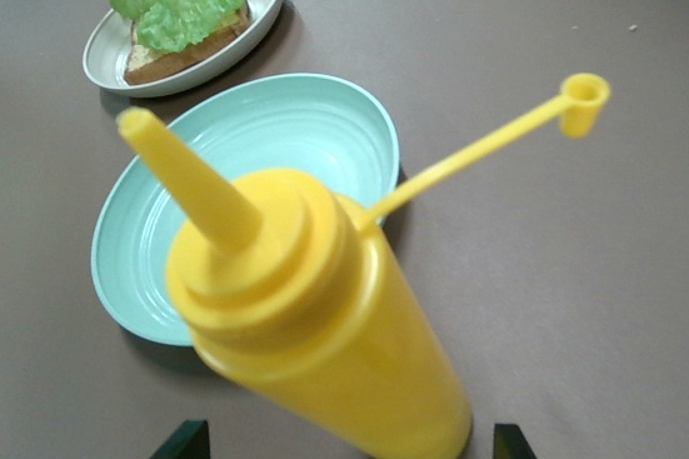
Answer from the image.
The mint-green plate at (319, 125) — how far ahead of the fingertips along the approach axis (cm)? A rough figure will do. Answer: 18 cm
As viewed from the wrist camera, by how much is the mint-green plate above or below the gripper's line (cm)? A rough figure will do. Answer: 13 cm up
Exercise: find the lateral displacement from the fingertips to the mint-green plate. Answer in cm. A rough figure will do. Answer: 3 cm left
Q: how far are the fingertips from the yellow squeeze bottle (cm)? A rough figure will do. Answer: 10 cm
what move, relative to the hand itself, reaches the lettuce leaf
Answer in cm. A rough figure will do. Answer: 16 cm left, 24 cm up, 27 cm forward
